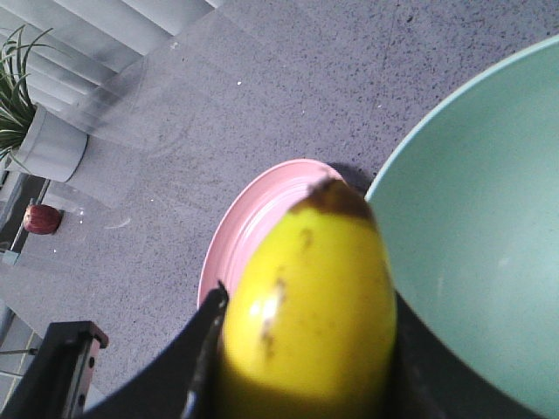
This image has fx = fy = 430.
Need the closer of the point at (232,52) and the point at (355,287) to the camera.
The point at (355,287).
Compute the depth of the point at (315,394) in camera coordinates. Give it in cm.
7.1cm.
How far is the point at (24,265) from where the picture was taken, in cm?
108.5cm.
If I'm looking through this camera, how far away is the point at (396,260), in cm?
22.0cm.
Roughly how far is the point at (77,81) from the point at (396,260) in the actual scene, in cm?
126.9cm.
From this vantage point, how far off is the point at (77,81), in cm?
124.3cm.
